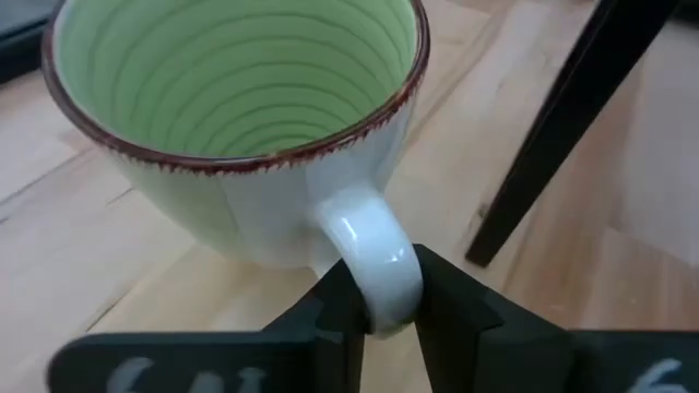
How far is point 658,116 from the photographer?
0.238m

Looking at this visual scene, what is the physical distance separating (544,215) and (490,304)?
0.138 m

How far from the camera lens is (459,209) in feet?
0.605

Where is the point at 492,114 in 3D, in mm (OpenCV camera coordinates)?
(91, -57, 232)

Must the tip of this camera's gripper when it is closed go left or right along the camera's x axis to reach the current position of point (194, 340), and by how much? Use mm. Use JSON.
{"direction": "left", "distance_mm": 26}

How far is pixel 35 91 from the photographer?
0.228 metres

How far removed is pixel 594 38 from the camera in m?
0.081

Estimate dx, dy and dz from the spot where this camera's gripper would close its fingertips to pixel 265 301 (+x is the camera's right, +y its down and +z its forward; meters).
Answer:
(-0.047, 0.024, 0.041)

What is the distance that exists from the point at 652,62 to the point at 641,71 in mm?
20

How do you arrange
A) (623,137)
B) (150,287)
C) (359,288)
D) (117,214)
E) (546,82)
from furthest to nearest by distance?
1. (546,82)
2. (623,137)
3. (117,214)
4. (150,287)
5. (359,288)

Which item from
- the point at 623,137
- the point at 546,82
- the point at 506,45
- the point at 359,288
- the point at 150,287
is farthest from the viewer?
the point at 506,45

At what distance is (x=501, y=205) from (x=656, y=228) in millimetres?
115

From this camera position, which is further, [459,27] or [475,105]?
[459,27]

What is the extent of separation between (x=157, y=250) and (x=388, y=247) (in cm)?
13.0

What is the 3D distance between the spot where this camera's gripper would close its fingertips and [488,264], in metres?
0.078

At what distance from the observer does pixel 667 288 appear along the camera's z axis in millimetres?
161

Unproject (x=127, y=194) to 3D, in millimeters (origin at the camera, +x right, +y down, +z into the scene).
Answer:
(-117, -3, 181)

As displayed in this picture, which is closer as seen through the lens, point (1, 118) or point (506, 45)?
point (1, 118)

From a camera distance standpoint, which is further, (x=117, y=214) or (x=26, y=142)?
(x=26, y=142)

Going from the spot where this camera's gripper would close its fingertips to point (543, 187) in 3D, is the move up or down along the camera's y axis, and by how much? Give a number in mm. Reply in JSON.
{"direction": "up", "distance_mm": 23}

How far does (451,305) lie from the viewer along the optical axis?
0.069m

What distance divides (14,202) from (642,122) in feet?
1.220

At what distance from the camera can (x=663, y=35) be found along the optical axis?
0.306 m

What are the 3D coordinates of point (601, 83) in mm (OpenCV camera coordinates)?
(61, -29, 86)

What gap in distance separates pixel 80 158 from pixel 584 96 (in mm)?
236

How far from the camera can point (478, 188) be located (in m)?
0.193

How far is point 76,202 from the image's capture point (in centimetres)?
17.7
